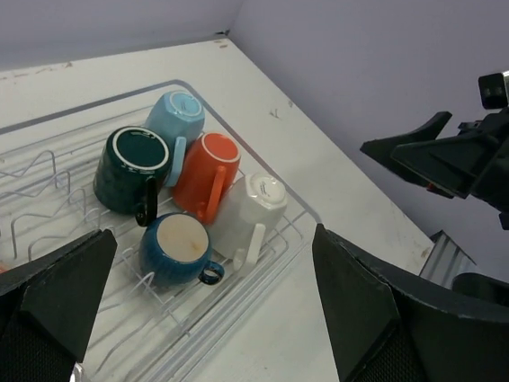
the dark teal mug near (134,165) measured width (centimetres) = 8.4
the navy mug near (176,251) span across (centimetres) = 8.2
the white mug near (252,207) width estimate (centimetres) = 7.2
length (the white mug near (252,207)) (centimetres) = 12.7
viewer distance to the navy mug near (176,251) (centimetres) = 39.1
